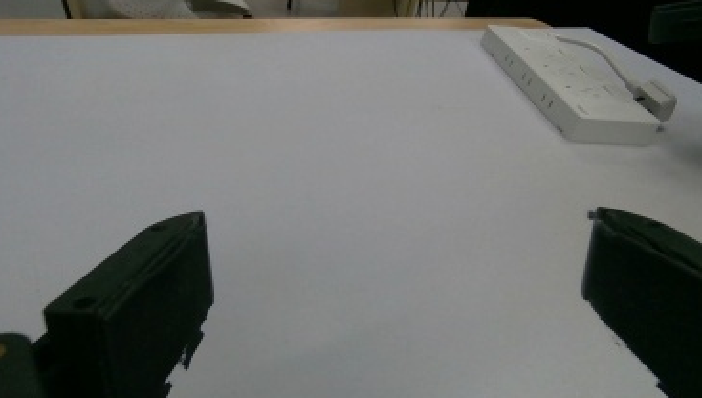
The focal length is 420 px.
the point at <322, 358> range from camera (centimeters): 17.2
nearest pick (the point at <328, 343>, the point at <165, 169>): point at <328, 343>
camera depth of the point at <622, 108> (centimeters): 37.0
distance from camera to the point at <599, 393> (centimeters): 18.0
